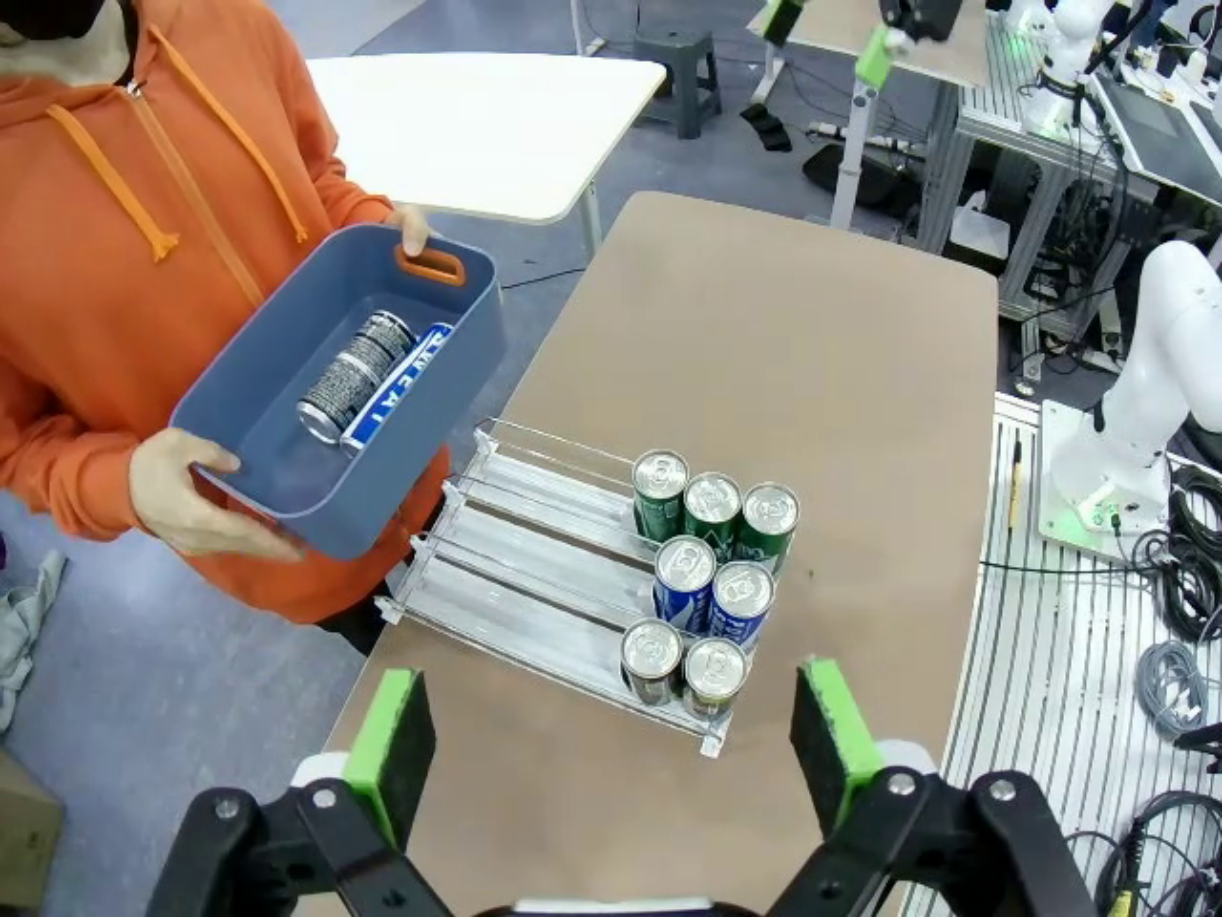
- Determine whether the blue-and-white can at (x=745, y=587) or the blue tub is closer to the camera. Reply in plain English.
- The nearer one is the blue tub.
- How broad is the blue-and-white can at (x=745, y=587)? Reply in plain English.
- I'd put it at 4.8 cm.
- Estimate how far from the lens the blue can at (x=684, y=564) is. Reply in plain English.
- Its depth is about 56.9 cm.
